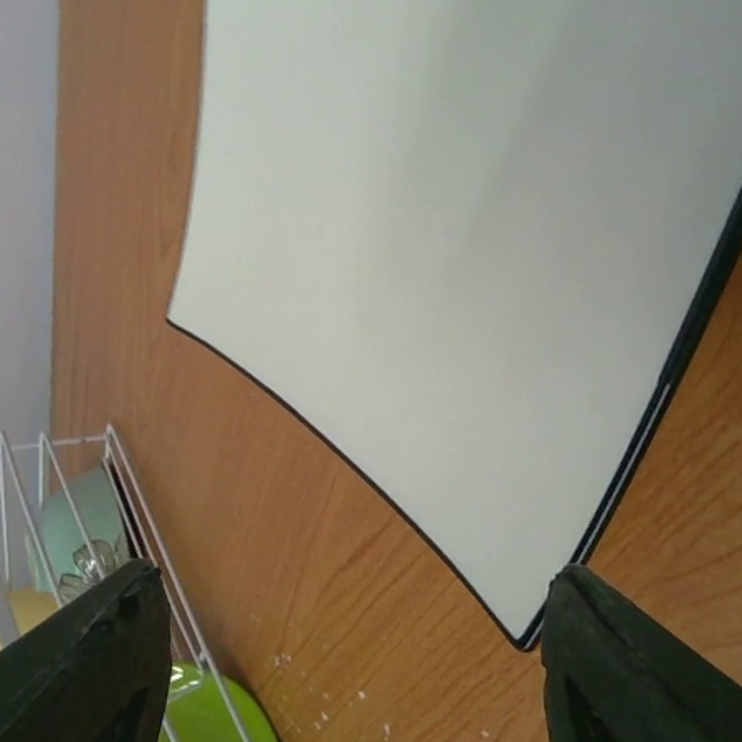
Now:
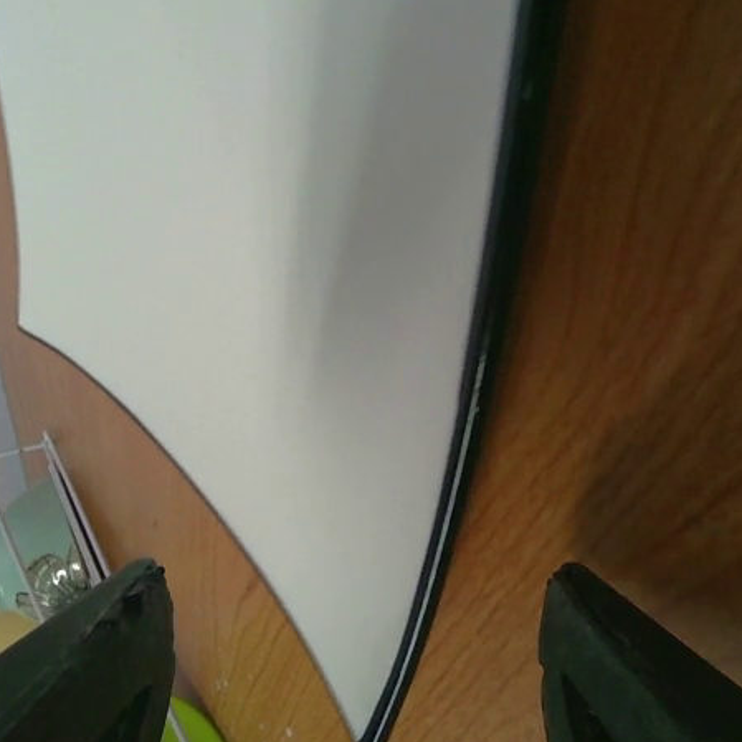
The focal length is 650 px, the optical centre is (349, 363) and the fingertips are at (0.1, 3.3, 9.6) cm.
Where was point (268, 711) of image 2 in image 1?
[340, 678]
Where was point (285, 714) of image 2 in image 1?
[361, 678]
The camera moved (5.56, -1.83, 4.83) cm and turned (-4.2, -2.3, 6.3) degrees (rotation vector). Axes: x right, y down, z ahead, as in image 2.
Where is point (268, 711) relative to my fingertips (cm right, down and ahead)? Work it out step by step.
Match in image 1: (340, 678)
Lens distortion: small
Corrected for the turn = (340, 678) rotated by (4.2, 2.3, -6.3) degrees = (397, 619)
Parallax in x = 397 - 268 = 129 px
Pixels from centre = 397 - 349 = 48 px
Depth = (focal length * move right - pixels from centre * move ahead) / parallax = (650 * 5.56 - 48 * 4.83) / 129 = (3614 - 231.84) / 129 = 3382.16 / 129 = 26.2 cm
Right of the camera: about -3.3 cm
Down from the camera: about 14.2 cm
From the fingertips = (right, down, depth) - fingertips = (-3.3, 14.2, 26.2) - (0.1, 3.3, 9.6) = (-3.4, 10.9, 16.6) cm
Between the fingers? no
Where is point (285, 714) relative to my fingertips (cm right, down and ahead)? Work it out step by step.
Match in image 1: (361, 678)
Lens distortion: small
Corrected for the turn = (361, 678) rotated by (4.2, 2.3, -6.3) degrees = (417, 617)
Parallax in x = 417 - 285 = 132 px
Pixels from centre = 417 - 349 = 68 px
Depth = (focal length * move right - pixels from centre * move ahead) / parallax = (650 * 5.56 - 68 * 4.83) / 132 = (3614 - 328.44) / 132 = 3285.56 / 132 = 24.9 cm
Right of the camera = (x - centre x) * depth / focal length = (285 - 349) * 24.9 / 650 = -2.5 cm
Down from the camera = (y - centre y) * depth / focal length = (714 - 363) * 24.9 / 650 = 13.4 cm
From the fingertips = (right, down, depth) - fingertips = (-2.5, 13.4, 24.9) - (0.1, 3.3, 9.6) = (-2.6, 10.1, 15.3) cm
Between the fingers? no
